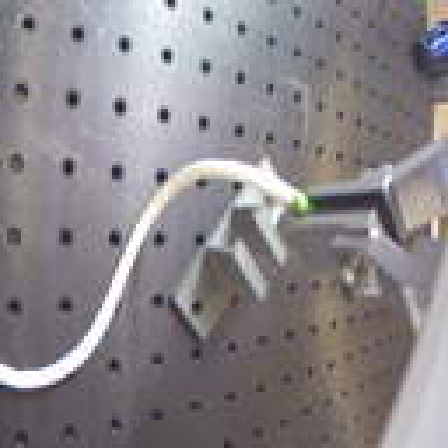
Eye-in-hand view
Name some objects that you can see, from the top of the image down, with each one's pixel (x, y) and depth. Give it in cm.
blue object: [435, 43], 34.2 cm
gray metal bracket: [225, 267], 19.4 cm

